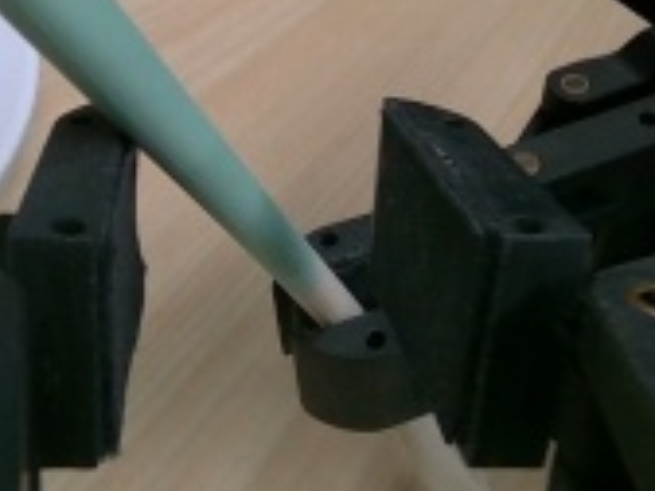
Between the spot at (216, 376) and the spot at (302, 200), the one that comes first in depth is the spot at (216, 376).
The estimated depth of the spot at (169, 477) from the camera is 19 cm.
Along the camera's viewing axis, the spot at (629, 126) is 17 cm out.
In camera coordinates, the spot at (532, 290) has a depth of 8 cm.
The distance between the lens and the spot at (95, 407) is 8 cm.
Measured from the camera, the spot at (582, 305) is 8 cm away.
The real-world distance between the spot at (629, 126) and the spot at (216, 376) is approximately 11 cm.
